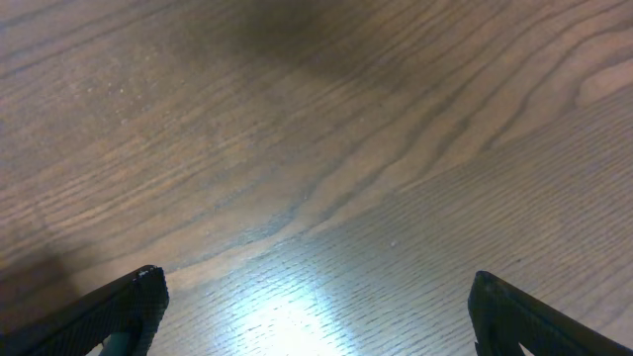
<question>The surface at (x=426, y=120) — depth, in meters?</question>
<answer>The surface at (x=426, y=120) sits about 0.231m away.</answer>
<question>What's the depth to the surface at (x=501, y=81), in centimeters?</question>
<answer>Estimated at 23.0cm.</answer>
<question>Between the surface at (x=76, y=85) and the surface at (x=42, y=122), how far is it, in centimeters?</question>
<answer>Best guess: 3.6cm.</answer>
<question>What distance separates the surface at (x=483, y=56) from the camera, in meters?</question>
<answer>0.229m from the camera.</answer>
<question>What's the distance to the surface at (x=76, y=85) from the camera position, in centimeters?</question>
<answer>Maybe 22.4cm.</answer>
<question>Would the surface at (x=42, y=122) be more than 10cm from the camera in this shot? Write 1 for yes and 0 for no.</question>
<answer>1</answer>
